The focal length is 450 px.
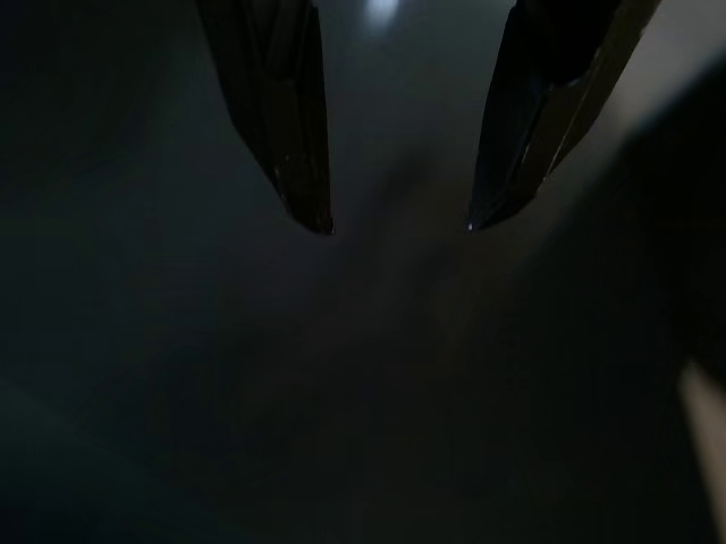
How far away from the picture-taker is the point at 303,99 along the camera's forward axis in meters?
0.076

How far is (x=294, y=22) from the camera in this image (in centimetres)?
6.9

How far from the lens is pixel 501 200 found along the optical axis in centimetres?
9.3

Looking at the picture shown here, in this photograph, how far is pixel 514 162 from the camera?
0.270 feet

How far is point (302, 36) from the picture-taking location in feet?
0.233

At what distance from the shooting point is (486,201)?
101mm

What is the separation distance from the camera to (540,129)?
7.4 cm

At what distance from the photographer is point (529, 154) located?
0.259 ft

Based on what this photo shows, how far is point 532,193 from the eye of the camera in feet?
0.290
